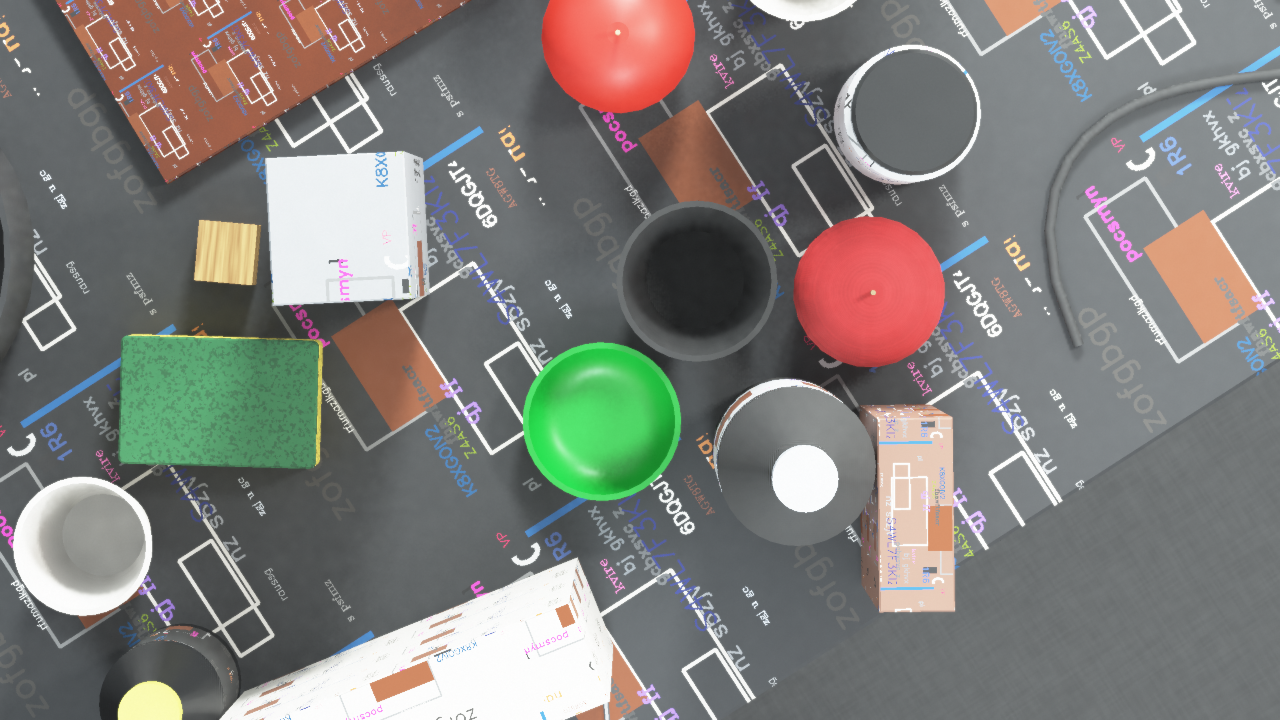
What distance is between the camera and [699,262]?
2.41 metres

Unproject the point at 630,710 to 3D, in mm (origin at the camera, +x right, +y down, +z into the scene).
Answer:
(-5, 183, 2422)

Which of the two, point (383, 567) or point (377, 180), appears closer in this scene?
point (377, 180)

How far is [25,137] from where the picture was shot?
241.5cm

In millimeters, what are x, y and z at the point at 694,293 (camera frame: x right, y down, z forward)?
(28, -35, 2413)

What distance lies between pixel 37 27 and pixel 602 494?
382 mm

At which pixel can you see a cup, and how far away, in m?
(83,546), 2.416 m

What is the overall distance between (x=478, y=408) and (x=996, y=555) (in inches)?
33.70

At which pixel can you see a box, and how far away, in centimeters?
(347, 228), 222.0 centimeters

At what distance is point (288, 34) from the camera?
240.2cm

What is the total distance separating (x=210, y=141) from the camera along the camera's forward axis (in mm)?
2404

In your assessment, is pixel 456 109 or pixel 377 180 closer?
pixel 377 180

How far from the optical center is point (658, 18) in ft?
7.70

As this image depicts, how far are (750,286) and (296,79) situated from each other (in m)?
0.26

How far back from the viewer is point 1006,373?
241.8cm

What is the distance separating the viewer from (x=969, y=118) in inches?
89.15

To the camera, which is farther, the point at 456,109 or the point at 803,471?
the point at 456,109

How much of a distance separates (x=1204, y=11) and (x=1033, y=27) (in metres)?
0.09

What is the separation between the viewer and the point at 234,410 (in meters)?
2.38
